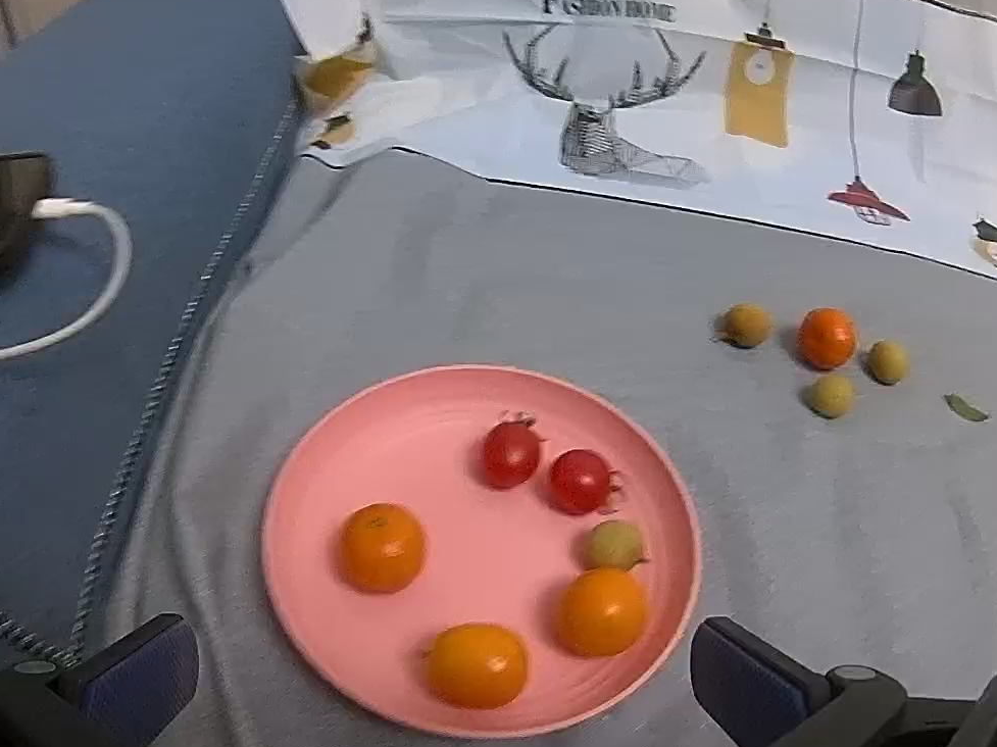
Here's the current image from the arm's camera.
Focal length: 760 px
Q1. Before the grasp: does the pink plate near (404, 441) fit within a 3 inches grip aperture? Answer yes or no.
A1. no

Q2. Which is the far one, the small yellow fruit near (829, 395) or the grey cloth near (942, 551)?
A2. The small yellow fruit lies farther out.

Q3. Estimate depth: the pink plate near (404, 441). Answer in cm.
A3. 39.4 centimeters.

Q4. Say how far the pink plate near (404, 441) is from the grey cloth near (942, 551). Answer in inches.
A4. ~12.2 inches

